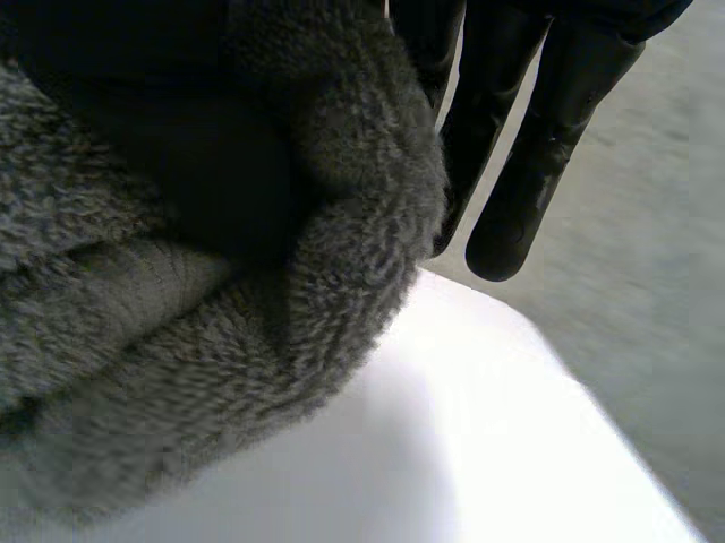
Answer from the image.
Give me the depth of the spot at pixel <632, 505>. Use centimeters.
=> The camera is 22.9 centimeters from the spot at pixel <632, 505>.
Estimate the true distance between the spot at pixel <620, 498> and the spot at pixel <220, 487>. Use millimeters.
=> Roughly 206 millimeters.
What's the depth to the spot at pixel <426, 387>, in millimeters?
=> Its depth is about 259 millimeters.
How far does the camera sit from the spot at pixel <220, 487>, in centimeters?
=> Approximately 14.4 centimeters.
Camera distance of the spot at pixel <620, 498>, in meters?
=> Its depth is about 0.230 meters.
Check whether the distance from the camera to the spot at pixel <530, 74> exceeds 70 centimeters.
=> Nope
